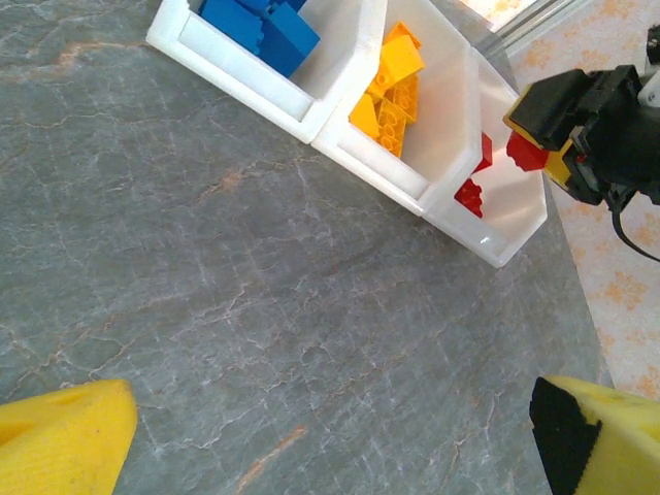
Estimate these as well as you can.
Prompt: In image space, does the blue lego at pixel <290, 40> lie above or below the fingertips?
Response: above

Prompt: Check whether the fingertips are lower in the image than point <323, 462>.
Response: no

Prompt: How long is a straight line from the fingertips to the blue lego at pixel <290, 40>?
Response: 28.2 cm

